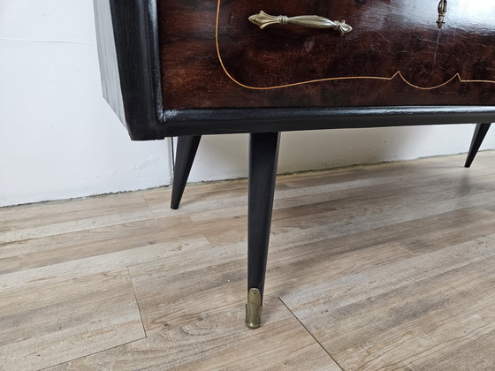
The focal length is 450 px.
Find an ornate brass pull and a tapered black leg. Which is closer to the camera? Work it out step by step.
Ornate brass pull: at (300, 21), depth ≈ 50.7 cm
Tapered black leg: at (260, 217), depth ≈ 60.3 cm
Depths: 50.7 < 60.3
Closer: ornate brass pull
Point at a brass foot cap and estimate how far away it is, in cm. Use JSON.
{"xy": [254, 308], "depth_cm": 61.7}
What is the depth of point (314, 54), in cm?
54.2
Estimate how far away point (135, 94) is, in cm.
48.7
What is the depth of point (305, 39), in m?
0.53
